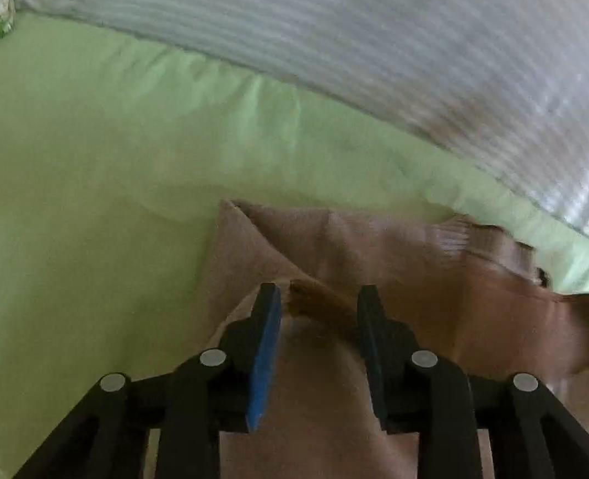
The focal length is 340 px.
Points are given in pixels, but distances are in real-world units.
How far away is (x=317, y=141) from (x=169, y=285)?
0.396 feet

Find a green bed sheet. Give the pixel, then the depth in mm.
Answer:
[50, 222], 144 mm

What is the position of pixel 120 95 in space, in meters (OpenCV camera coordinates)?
(-0.105, -0.082, 0.171)

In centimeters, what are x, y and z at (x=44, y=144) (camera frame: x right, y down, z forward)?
(-14.3, -4.8, 15.0)

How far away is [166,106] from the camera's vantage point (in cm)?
17.9

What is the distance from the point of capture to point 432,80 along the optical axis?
0.598ft

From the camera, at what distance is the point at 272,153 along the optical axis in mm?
195

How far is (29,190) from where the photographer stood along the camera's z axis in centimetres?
14.2

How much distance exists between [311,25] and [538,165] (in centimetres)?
20.5

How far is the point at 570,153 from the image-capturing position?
0.654 ft

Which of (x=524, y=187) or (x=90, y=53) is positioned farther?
(x=524, y=187)

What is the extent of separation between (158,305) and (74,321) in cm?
4.5

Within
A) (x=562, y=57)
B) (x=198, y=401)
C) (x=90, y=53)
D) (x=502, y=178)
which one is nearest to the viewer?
(x=198, y=401)

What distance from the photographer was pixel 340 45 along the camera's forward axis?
175mm

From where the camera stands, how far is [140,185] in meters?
0.166

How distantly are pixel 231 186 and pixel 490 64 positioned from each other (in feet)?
0.558

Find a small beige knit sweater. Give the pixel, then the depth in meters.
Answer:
(381, 244), 0.192 meters

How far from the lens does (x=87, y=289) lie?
144mm

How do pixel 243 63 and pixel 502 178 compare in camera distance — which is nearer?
pixel 243 63
